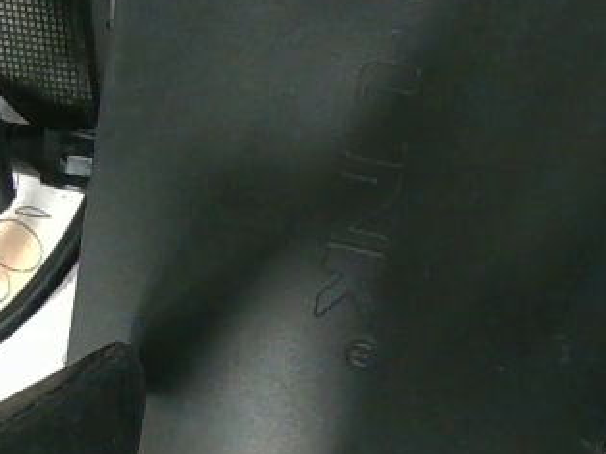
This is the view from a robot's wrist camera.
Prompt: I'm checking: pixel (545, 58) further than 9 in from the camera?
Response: No

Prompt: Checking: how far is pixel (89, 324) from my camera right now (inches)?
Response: Looking through the camera, pixel (89, 324) is about 6.1 in away.

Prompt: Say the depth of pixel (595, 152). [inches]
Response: As far as I can tell, pixel (595, 152) is 5.2 in from the camera.

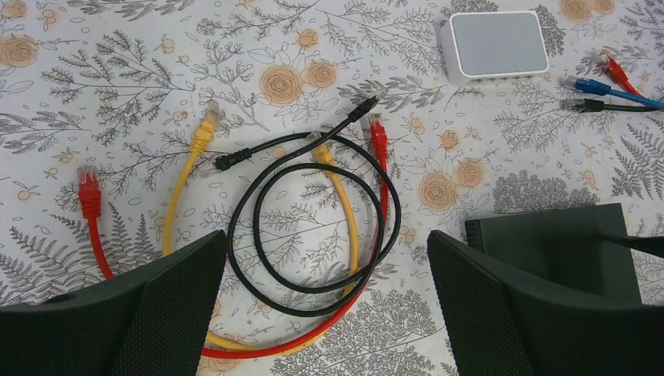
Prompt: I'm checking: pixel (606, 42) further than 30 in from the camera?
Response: No

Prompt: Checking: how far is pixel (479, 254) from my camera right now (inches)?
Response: Looking through the camera, pixel (479, 254) is about 4.5 in away.

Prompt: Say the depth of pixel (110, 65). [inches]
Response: As far as I can tell, pixel (110, 65) is 11.6 in from the camera.

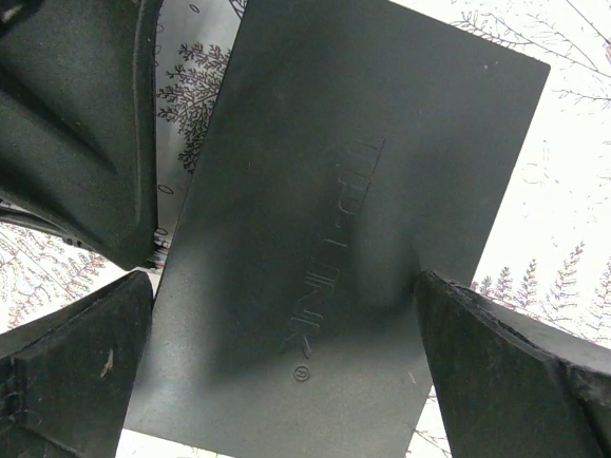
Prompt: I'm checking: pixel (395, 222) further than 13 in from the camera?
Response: No

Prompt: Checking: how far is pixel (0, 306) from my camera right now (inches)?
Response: Looking through the camera, pixel (0, 306) is about 6.4 in away.

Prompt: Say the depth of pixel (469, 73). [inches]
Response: As far as I can tell, pixel (469, 73) is 5.8 in from the camera.

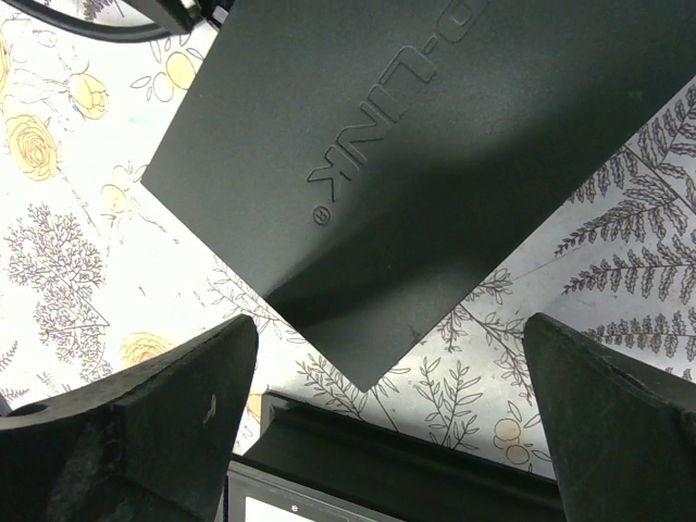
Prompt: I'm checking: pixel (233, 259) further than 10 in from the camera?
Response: No

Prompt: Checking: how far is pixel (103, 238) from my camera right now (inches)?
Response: Looking through the camera, pixel (103, 238) is about 8.1 in away.

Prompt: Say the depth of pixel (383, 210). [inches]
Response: As far as I can tell, pixel (383, 210) is 5.1 in from the camera.

